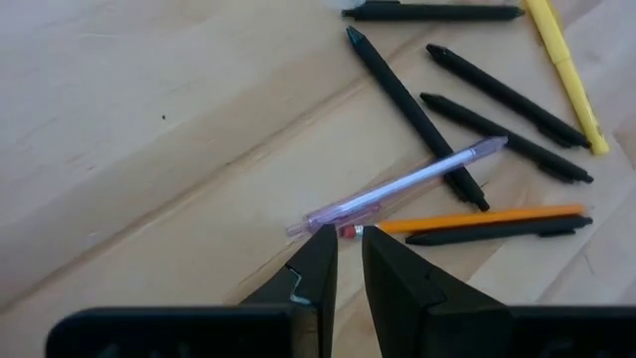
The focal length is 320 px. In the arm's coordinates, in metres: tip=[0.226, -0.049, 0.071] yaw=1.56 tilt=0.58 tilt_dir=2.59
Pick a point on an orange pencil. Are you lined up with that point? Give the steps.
Orange pencil: at (415, 225)
Spot straight below the gripper: (289, 233)
Gap right in the image: about 0.083 m
Gap up in the image: about 0.006 m
Image right, in the arm's axes = (cos(yaw), sin(yaw)) = (cos(1.56), sin(1.56)) = (0.011, 1.000)
Image up, in the arm's axes = (-sin(yaw), cos(yaw)) = (-1.000, 0.011)
Move = gap right * image right + gap up * image up = 0.083 * (0.011, 1.000) + 0.006 * (-1.000, 0.011) = (-0.005, 0.083) m
Target = tip + move = (0.226, -0.049) + (-0.005, 0.083) = (0.221, 0.034) m
Length of the move = sqrt((-0.005)^2 + 0.083^2) = 0.083 m
Lined up (within 0.02 m)? 0.083 >= 0.02, so no
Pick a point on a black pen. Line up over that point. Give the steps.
Black pen: at (555, 129)
Spot straight below the gripper: (289, 233)
Gap right in the image: about 0.211 m
Gap up in the image: about 0.081 m
Image right, in the arm's axes = (cos(yaw), sin(yaw)) = (cos(1.56), sin(1.56)) = (0.011, 1.000)
Image up, in the arm's axes = (-sin(yaw), cos(yaw)) = (-1.000, 0.011)
Move = gap right * image right + gap up * image up = 0.211 * (0.011, 1.000) + 0.081 * (-1.000, 0.011) = (-0.079, 0.212) m
Target = tip + move = (0.226, -0.049) + (-0.079, 0.212) = (0.147, 0.163) m
Length of the move = sqrt((-0.079)^2 + 0.212^2) = 0.226 m
Lined up before moving (within 0.02 m)? 0.226 >= 0.02, so no
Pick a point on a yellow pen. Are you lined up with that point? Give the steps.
Yellow pen: at (557, 58)
Spot straight below the gripper: (289, 233)
Gap right in the image: about 0.228 m
Gap up in the image: about 0.148 m
Image right, in the arm's axes = (cos(yaw), sin(yaw)) = (cos(1.56), sin(1.56)) = (0.011, 1.000)
Image up, in the arm's axes = (-sin(yaw), cos(yaw)) = (-1.000, 0.011)
Move = gap right * image right + gap up * image up = 0.228 * (0.011, 1.000) + 0.148 * (-1.000, 0.011) = (-0.145, 0.230) m
Target = tip + move = (0.226, -0.049) + (-0.145, 0.230) = (0.081, 0.181) m
Length of the move = sqrt((-0.145)^2 + 0.230^2) = 0.272 m
Lined up (within 0.02 m)? 0.272 >= 0.02, so no
